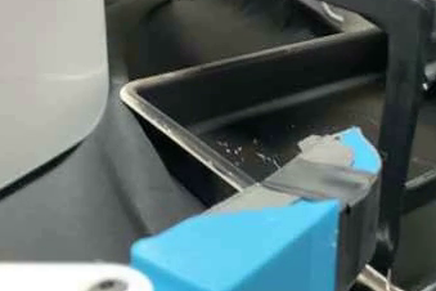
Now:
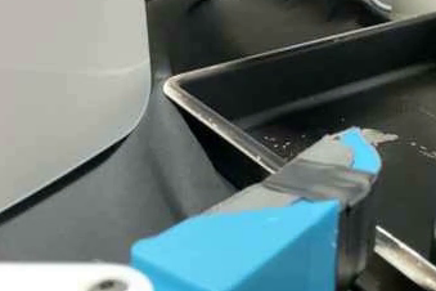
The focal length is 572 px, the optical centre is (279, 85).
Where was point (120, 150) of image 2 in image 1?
[74, 154]
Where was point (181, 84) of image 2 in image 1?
[138, 90]
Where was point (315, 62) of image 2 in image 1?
[268, 71]
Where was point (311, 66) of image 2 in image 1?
[264, 75]
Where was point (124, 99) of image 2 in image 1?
[81, 104]
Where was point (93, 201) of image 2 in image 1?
[49, 202]
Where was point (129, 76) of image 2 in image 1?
[88, 80]
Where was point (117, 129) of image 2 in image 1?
[74, 133]
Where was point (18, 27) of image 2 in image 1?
out of view
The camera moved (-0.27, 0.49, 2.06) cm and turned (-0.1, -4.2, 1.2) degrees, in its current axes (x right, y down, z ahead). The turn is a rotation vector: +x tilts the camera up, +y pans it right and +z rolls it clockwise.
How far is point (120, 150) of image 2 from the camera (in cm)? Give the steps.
In image 1: (74, 154)
Lens distortion: small
Without the rotation = (74, 154) rotated by (0.1, 4.2, -1.2) degrees = (122, 155)
Parallax in y = 155 - 150 = 5 px, too small to triangulate
Estimated depth ≈ 33.7 cm
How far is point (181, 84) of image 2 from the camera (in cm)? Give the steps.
In image 1: (138, 90)
Lens distortion: small
Without the rotation = (138, 90) rotated by (0.1, 4.2, -1.2) degrees = (182, 91)
Parallax in y = 91 - 84 = 7 px, too small to triangulate
Estimated depth ≈ 33.7 cm
